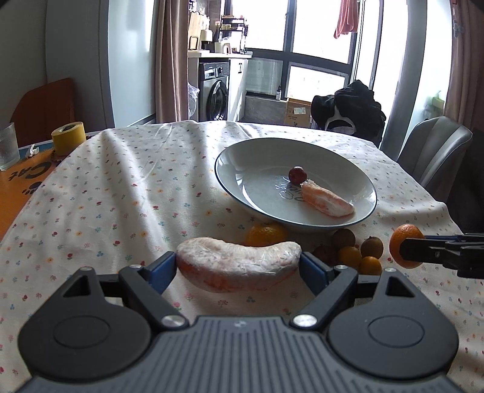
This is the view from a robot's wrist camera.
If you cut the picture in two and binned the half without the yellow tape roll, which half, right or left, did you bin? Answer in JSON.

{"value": "right"}

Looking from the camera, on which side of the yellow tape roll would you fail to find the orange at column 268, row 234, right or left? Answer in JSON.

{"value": "left"}

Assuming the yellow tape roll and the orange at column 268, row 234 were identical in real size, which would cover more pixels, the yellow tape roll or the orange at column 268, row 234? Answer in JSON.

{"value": "the orange"}

